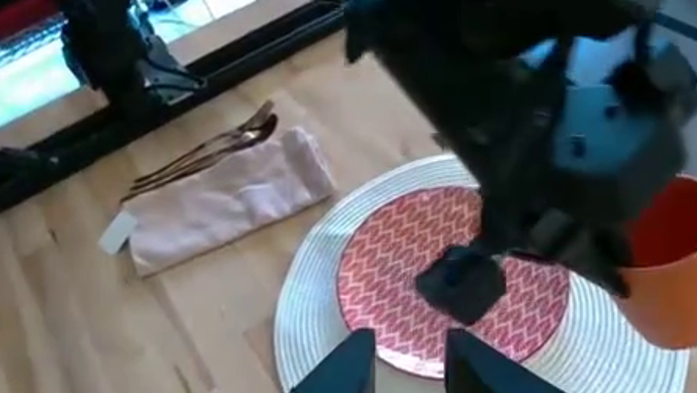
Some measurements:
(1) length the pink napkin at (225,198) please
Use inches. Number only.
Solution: 9.5
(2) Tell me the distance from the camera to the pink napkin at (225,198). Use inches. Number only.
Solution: 23.3
